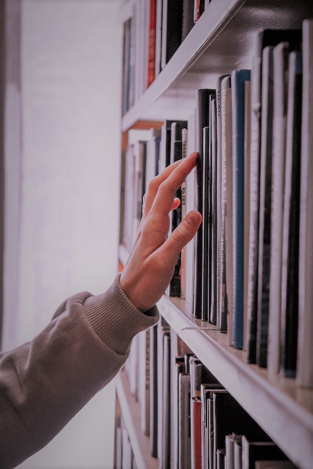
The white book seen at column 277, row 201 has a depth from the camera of 47.2 cm.
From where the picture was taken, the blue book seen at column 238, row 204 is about 53.4 cm away.
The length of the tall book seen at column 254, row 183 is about 28.2 cm.
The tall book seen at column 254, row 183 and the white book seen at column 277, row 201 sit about 3.3 cm from each other.
